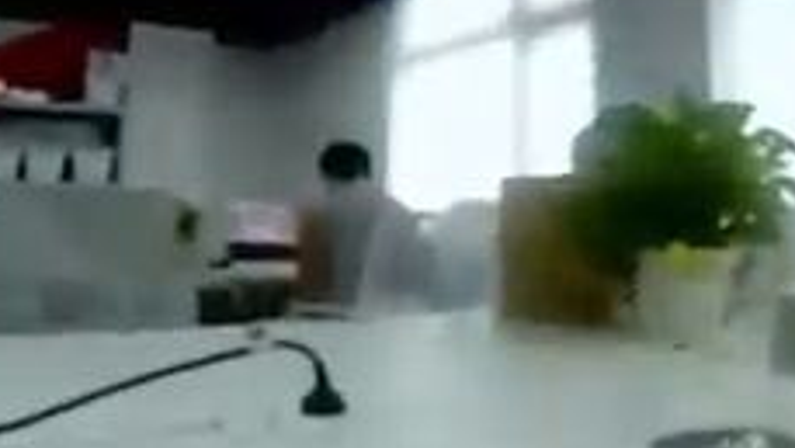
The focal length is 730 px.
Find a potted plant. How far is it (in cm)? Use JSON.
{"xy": [685, 185], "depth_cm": 101.0}
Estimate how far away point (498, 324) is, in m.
1.185
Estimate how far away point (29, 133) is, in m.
4.253
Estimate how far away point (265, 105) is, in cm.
550.1
